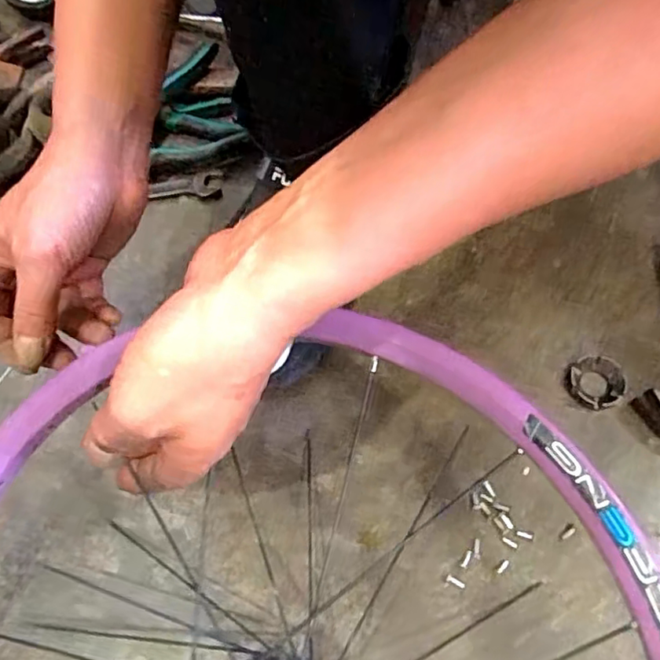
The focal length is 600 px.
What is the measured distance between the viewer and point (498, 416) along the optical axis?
284mm

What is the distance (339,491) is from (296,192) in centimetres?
25.0

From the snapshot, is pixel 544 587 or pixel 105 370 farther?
pixel 544 587

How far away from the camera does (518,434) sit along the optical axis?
0.279 meters

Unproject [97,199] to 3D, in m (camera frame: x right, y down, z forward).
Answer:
(-0.134, -0.076, 0.345)

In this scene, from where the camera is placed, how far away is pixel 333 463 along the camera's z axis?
43.2cm

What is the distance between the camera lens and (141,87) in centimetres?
35.5

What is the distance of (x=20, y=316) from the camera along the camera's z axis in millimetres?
341

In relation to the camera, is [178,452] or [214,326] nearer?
[214,326]

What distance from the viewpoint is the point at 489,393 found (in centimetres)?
28.7

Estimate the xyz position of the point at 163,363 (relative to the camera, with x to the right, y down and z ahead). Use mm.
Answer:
(-63, 13, 227)

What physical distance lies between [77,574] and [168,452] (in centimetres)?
21.2

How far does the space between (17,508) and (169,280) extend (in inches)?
8.16

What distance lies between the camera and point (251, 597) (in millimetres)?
395

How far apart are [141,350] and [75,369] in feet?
0.443

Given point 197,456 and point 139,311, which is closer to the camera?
point 197,456

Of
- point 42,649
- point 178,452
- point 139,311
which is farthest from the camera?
point 139,311

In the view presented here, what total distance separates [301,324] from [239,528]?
23.3 centimetres

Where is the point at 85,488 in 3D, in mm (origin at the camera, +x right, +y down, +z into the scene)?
(-178, 115, 433)

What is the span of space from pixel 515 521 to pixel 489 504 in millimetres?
20

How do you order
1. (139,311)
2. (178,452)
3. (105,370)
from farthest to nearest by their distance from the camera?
(139,311)
(105,370)
(178,452)

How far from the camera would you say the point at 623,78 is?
0.211 meters

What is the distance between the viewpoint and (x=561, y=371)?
45.5cm
